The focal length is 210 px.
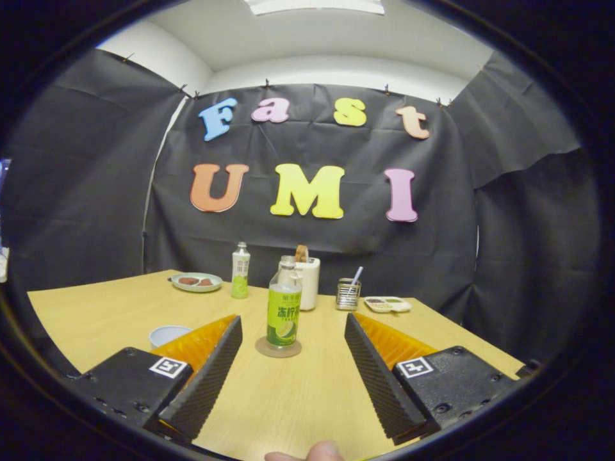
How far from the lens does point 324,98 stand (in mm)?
1015

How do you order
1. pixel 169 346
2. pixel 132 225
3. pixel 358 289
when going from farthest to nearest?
pixel 132 225
pixel 358 289
pixel 169 346

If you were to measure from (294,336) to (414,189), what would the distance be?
2.934 ft

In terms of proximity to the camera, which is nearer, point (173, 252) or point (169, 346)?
point (169, 346)

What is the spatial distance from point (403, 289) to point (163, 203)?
4.408 feet

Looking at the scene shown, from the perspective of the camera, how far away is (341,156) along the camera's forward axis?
38.64 inches

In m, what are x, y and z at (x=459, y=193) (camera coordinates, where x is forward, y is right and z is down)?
(0.820, 0.772, -0.218)

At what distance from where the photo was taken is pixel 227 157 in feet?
3.33

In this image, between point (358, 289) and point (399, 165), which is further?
point (399, 165)

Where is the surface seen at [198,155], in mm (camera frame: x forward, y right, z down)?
(1010, -632, -512)

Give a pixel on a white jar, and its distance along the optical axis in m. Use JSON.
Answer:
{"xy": [307, 280], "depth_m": 0.635}

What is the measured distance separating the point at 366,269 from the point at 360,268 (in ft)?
0.64

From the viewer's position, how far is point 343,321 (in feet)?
1.75

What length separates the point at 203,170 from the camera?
992 millimetres

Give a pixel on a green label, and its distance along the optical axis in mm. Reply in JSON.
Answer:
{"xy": [284, 310], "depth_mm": 346}

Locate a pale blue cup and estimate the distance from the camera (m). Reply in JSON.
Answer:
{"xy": [167, 335], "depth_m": 0.213}

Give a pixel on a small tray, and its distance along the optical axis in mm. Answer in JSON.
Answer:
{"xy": [387, 303], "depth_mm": 646}

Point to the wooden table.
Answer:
(92, 317)

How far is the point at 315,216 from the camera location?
95.5cm

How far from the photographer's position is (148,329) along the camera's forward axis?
0.29m

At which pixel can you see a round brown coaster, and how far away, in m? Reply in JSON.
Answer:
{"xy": [278, 352], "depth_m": 0.335}

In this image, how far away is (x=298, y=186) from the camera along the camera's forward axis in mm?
978

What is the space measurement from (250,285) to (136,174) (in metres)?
0.97
